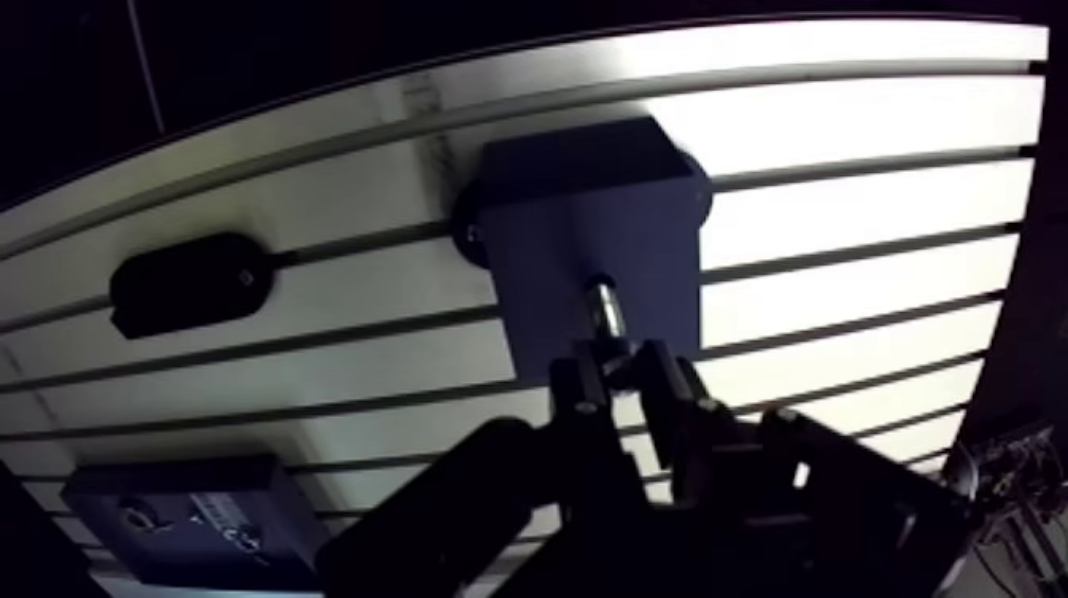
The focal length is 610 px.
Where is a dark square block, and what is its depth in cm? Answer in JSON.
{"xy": [592, 215], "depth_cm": 20.1}
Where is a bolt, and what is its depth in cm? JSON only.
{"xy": [604, 314], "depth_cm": 19.6}
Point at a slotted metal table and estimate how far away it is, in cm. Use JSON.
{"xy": [859, 142], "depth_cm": 25.3}
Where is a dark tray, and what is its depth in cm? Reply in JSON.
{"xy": [175, 508], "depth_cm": 39.7}
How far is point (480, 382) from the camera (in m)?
0.333
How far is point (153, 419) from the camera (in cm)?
35.4
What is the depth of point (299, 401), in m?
0.342
